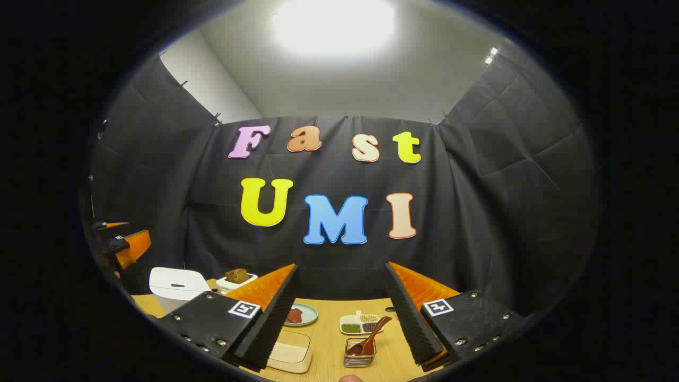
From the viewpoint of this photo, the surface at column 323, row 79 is 1.80 m away.
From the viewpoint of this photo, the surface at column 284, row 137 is 1.09 m away.
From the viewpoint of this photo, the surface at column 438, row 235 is 0.84 m away.
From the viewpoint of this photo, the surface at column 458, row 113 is 0.91 m away.
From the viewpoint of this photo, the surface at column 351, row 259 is 0.89 m away.
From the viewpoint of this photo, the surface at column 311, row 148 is 1.08 m away.
